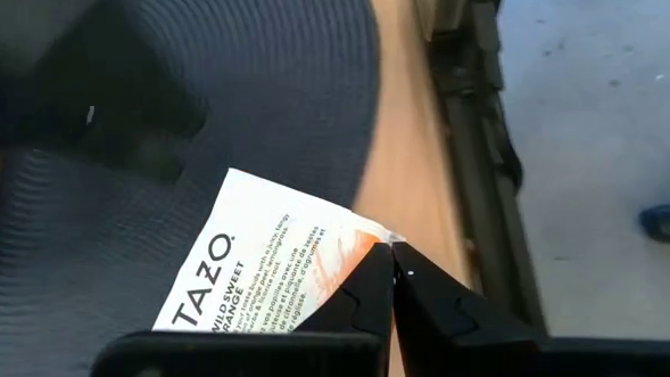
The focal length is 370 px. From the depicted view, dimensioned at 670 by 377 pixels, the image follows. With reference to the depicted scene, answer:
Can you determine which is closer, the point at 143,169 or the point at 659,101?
the point at 143,169

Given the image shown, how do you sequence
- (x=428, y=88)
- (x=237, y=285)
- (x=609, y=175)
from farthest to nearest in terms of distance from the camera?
(x=609, y=175), (x=428, y=88), (x=237, y=285)

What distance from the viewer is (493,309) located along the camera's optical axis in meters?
0.067

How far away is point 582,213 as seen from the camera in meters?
0.914

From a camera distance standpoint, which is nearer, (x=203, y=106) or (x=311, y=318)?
(x=311, y=318)

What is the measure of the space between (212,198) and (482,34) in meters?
0.144

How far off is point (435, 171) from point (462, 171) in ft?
0.041

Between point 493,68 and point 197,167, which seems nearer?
point 493,68

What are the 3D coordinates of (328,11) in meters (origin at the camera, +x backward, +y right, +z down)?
(-0.203, -0.004, -0.096)

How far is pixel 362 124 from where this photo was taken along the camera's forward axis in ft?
0.595

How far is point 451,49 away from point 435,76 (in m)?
0.016

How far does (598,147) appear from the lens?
0.950 meters

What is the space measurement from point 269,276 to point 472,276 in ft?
0.291

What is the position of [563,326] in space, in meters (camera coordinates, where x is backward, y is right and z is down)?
(-0.858, 0.551, 0.332)

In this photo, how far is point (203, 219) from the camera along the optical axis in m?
0.188

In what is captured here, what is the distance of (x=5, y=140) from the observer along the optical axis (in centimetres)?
13.1

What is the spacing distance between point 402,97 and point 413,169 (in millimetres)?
37

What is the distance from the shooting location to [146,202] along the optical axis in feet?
0.651

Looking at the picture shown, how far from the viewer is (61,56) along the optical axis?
0.092m

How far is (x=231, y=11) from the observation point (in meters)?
0.218

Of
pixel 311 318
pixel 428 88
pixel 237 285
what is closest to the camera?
pixel 311 318

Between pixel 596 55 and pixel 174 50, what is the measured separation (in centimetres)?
118.7

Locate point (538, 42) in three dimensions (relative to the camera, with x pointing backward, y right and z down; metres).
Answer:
(-1.065, 0.598, -0.428)
